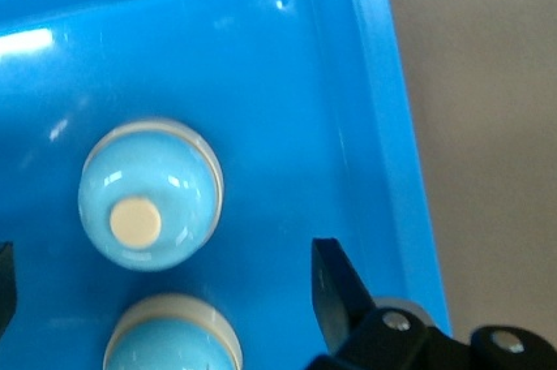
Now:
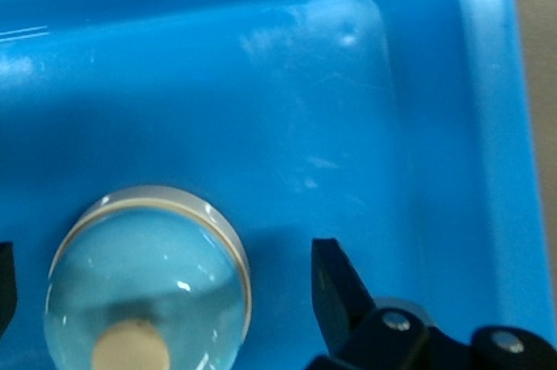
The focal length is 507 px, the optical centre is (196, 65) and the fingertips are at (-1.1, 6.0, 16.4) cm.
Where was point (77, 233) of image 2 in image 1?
[99, 150]
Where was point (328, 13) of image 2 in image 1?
out of view
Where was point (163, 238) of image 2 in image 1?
[158, 149]
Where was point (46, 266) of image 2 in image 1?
[78, 179]
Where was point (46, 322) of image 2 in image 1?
[79, 208]
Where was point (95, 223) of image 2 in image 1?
[111, 143]
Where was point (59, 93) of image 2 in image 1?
[79, 57]
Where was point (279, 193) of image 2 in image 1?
[241, 127]
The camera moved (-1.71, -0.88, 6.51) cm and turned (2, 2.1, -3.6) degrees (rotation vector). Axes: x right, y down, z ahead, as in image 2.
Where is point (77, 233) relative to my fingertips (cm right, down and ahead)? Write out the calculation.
Match in image 1: (99, 150)
Lens distortion: small
Without the rotation = (99, 150) rotated by (-2, -2.1, 3.6) degrees = (73, 162)
Disparity in y = 162 - 233 = -71 px
Pixels from centre = 162 - 65 = 97 px
Depth = (focal length · move down - pixels from centre · move ahead) / disparity = (507 · (-0.88) - 97 · 6.51) / (-71) = (-446.16 - 631.47) / (-71) = -1077.63 / (-71) = 15.2 cm
Right of the camera = (x - centre x) · depth / focal length = (77 - 196) · 15.2 / 507 = -3.6 cm
Down from the camera = (y - centre y) · depth / focal length = (233 - 65) · 15.2 / 507 = 5.0 cm
From the fingertips = (right, down, depth) - fingertips = (-3.6, 5.0, 15.2) - (-1.1, 6.0, 16.4) = (-2.5, -1.0, -1.2) cm
Would closing now pinch that exact spot? maybe
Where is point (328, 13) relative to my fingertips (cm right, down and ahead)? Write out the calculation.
Match in image 1: out of view, so can't triangulate
Estimated depth ≈ 16.3 cm
Right of the camera = (x - centre x) · depth / focal length = (328 - 196) · 16.3 / 507 = 4.2 cm
Down from the camera = (y - centre y) · depth / focal length = (13 - 65) · 16.3 / 507 = -1.7 cm
From the fingertips = (right, down, depth) - fingertips = (4.2, -1.7, 16.3) - (-1.1, 6.0, 16.4) = (5.3, -7.7, -0.1) cm
Would closing now pinch that exact spot? no
